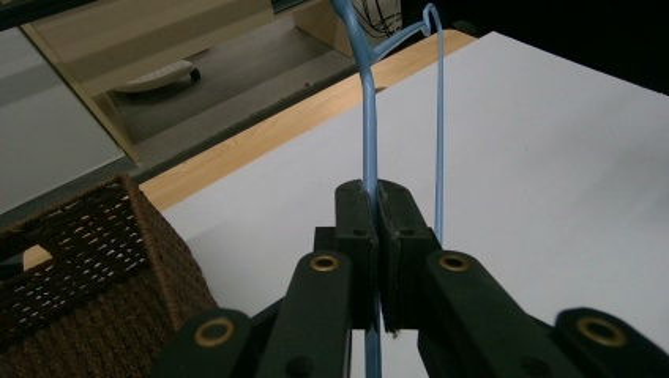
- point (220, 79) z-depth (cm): 178.0
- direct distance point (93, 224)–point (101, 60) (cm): 114.7
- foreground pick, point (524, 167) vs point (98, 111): point (524, 167)
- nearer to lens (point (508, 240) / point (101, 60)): point (508, 240)
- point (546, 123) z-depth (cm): 44.5
